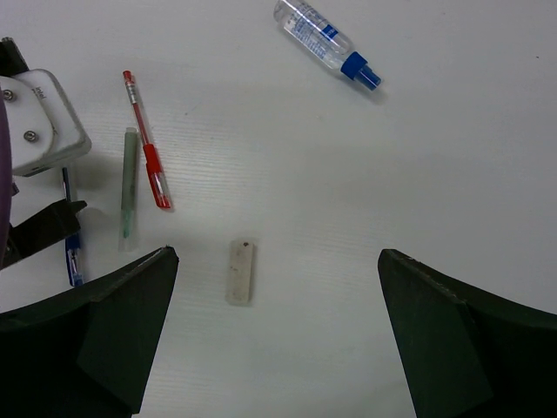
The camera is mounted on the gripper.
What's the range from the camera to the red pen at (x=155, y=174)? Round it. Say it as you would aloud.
thirty-two centimetres

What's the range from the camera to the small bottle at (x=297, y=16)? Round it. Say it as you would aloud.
thirty-three centimetres

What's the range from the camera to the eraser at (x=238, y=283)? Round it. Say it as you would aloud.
thirty centimetres

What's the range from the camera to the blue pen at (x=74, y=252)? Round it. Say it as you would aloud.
thirty-one centimetres

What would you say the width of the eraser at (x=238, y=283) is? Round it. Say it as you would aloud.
two centimetres

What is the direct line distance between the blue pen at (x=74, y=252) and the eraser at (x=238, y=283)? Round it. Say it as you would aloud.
fifteen centimetres

